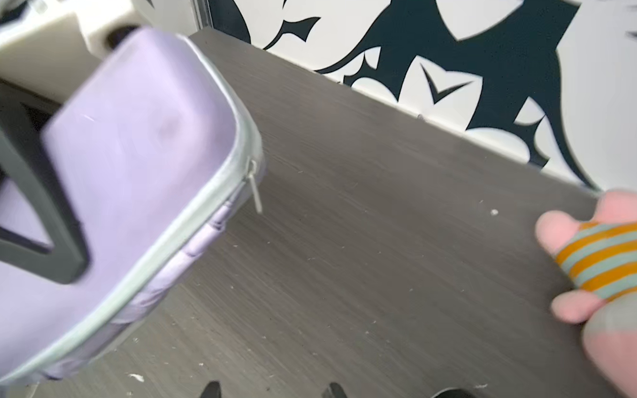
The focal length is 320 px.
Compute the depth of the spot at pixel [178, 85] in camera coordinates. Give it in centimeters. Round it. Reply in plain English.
Seen from the camera, the spot at pixel [178, 85] lies at a depth of 11 cm.
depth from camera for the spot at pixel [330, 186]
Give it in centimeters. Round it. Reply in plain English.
In camera coordinates, the spot at pixel [330, 186] has a depth of 46 cm.
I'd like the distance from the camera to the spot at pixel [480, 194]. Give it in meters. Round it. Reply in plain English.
The camera sees the spot at pixel [480, 194] at a depth of 0.47 m.
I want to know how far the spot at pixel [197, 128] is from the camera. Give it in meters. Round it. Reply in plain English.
Looking through the camera, the spot at pixel [197, 128] is about 0.11 m away.
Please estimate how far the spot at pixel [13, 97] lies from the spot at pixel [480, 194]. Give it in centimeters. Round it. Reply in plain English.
The real-world distance between the spot at pixel [13, 97] and the spot at pixel [480, 194] is approximately 49 cm.
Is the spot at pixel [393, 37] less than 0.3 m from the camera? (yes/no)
No
